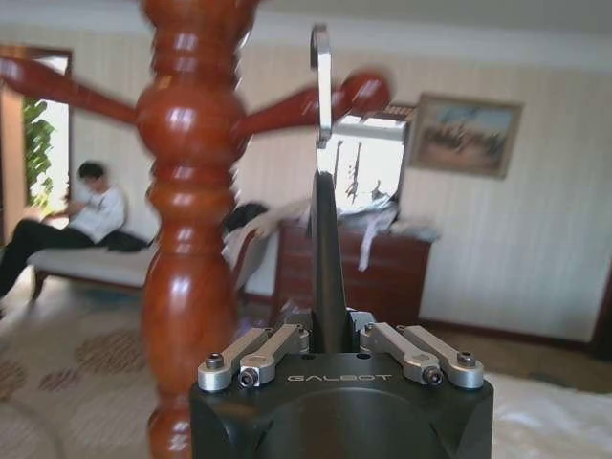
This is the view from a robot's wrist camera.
Q1. distance from the surface at (146, 251) to the surface at (574, 222) (metres)?
A1. 3.70m

Q2. Give me the depth of the surface at (574, 222). Measure in metres.
A2. 3.12m

Q3. What distance is there between the surface at (562, 340) and the surface at (447, 316) (metres)?
A3. 1.00m

Q4. Find the distance between the surface at (146, 251) and the camera. Measure in metres.
A4. 3.40m

Q5. Find the depth of the surface at (562, 340). Measure in metres.
A5. 3.27m

